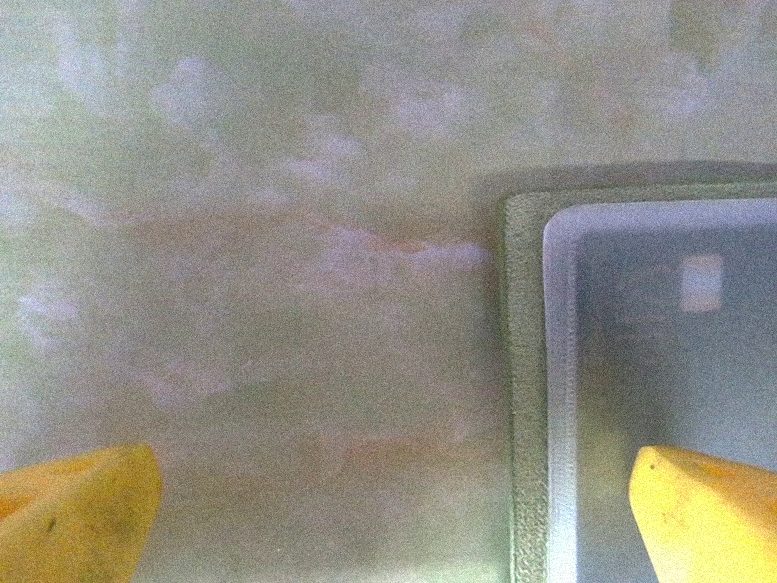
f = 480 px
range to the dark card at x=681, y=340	10.0cm
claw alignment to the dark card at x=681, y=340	right 6.0cm and up 1.5cm
